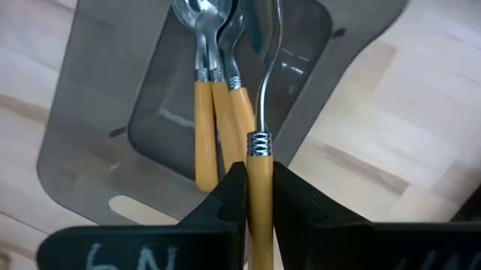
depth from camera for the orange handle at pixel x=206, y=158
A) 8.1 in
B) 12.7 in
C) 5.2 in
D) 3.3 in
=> A) 8.1 in
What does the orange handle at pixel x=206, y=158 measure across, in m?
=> 0.017 m
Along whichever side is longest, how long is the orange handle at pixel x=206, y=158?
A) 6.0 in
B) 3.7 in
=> B) 3.7 in
